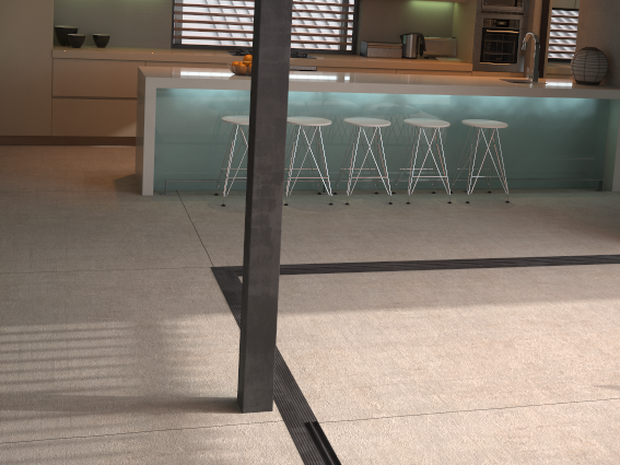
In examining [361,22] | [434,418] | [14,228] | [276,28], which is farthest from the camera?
[361,22]

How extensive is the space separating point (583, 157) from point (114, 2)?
4.78 m

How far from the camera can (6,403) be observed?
12.9 ft

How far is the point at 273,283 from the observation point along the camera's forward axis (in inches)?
150

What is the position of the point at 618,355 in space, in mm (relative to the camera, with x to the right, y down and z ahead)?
(1504, 595, 4735)

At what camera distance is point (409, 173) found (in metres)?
8.05

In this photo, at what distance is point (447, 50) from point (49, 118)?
4.19 metres

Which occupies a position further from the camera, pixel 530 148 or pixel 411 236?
pixel 530 148

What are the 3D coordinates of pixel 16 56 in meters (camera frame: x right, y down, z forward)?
(-2.67, -1.61, 8.84)

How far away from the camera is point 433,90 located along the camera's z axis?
304 inches

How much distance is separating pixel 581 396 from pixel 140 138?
174 inches

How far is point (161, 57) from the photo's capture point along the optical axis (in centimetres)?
914

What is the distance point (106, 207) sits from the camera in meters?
7.00

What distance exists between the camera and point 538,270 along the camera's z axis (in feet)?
19.8

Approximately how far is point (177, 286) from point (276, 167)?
6.15ft

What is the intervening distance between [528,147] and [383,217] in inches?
74.3

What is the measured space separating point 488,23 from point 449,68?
2.06 feet

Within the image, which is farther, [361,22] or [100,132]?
[361,22]

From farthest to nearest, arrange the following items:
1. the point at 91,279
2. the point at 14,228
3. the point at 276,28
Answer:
the point at 14,228 → the point at 91,279 → the point at 276,28

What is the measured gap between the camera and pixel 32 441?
3645 millimetres

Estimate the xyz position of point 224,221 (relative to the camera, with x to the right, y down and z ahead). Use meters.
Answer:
(-0.59, -0.08, 6.77)

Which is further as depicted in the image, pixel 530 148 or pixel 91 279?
pixel 530 148

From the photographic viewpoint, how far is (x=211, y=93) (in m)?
7.48
